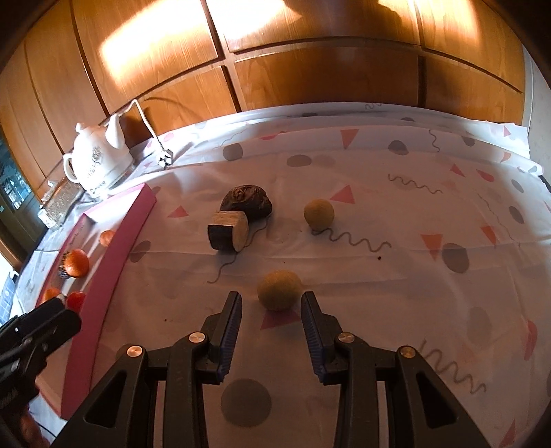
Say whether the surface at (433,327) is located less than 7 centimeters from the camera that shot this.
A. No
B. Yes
A.
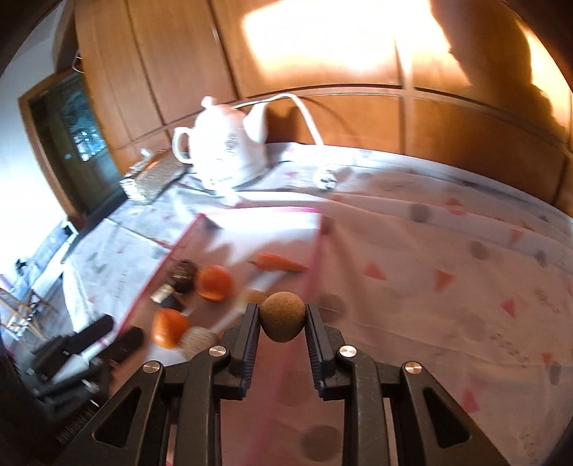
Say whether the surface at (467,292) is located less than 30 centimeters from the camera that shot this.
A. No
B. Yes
B.
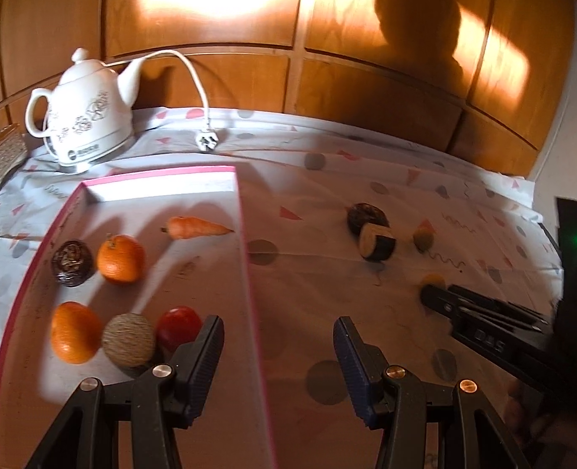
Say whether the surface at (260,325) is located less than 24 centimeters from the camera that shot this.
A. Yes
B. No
A.
